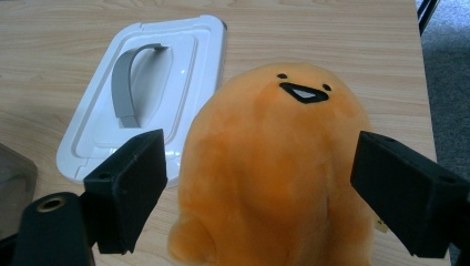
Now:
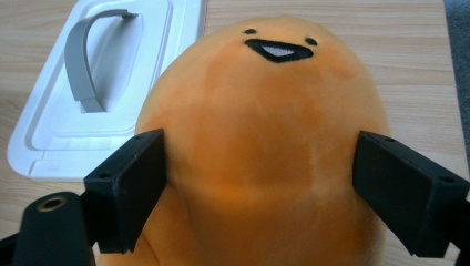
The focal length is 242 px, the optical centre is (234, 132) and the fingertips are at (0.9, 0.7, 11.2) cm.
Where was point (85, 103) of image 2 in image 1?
[124, 120]
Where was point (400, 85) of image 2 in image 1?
[386, 115]
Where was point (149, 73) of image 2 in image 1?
[178, 97]
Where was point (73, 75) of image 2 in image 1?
[117, 97]
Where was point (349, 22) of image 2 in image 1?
[345, 61]
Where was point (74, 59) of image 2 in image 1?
[120, 83]
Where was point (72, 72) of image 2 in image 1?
[116, 94]
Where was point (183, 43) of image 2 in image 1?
[207, 74]
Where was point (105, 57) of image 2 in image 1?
[140, 81]
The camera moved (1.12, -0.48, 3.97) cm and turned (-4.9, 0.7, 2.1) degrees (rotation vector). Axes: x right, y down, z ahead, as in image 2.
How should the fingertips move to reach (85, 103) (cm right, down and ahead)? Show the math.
Same point in image 1: (124, 120)
Lens distortion: small
Corrected for the turn = (124, 120) rotated by (4.9, -0.7, -2.1) degrees = (119, 103)
Disparity in x = 119 − 85 = 34 px
Pixels from centre = 119 − 234 = -115 px
Depth = (focal length × move right − pixels from centre × move ahead) / disparity = (242 × 1.12 − (-115) × 3.97) / 34 = (271.04 − (-456.55)) / 34 = 727.59 / 34 = 21.4 cm
Right of the camera = (x − centre x) × depth / focal length = (85 − 234) × 21.4 / 242 = -13.2 cm
Down from the camera = (y − centre y) × depth / focal length = (103 − 132) × 21.4 / 242 = -2.6 cm
From the fingertips = (right, down, depth) − fingertips = (-13.2, -2.6, 21.4) − (0.9, 0.7, 11.2) = (-14.1, -3.3, 10.2) cm
Is that point where the fingertips would close? no
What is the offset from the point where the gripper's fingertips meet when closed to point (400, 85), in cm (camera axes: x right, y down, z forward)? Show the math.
Same point in image 1: (386, 115)
Lens distortion: small
Corrected for the turn = (386, 115) rotated by (4.9, -0.7, -2.1) degrees = (382, 89)
Disparity in x = 382 − 400 = -18 px
Pixels from centre = 382 − 234 = 148 px
Depth = (focal length × move right − pixels from centre × move ahead) / disparity = (242 × 1.12 − 148 × 3.97) / (-18) = (271.04 − 587.56) / (-18) = -316.52 / (-18) = 17.6 cm
Right of the camera = (x − centre x) × depth / focal length = (400 − 234) × 17.6 / 242 = 12.1 cm
Down from the camera = (y − centre y) × depth / focal length = (85 − 132) × 17.6 / 242 = -3.4 cm
From the fingertips = (right, down, depth) − fingertips = (12.1, -3.4, 17.6) − (0.9, 0.7, 11.2) = (11.2, -4.1, 6.4) cm
Is that point where the fingertips would close? no
